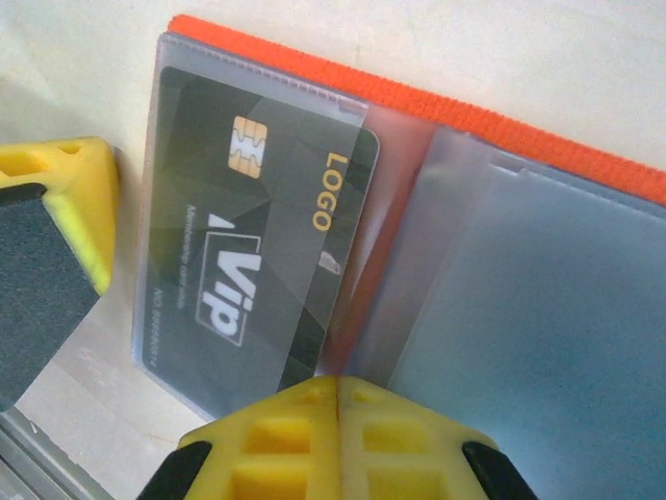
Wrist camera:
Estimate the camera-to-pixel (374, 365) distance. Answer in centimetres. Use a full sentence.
Pixel (374, 365) has a depth from the camera of 9.2 cm.
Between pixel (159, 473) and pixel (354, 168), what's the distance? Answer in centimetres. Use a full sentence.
Going straight from pixel (159, 473) to pixel (354, 168) covers 6.0 cm.
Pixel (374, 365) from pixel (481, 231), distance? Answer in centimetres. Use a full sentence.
In the real scene, pixel (374, 365) and pixel (481, 231) are separated by 3.8 cm, point to point.
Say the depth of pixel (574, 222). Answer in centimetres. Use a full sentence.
Pixel (574, 222) sits 6.7 cm from the camera.
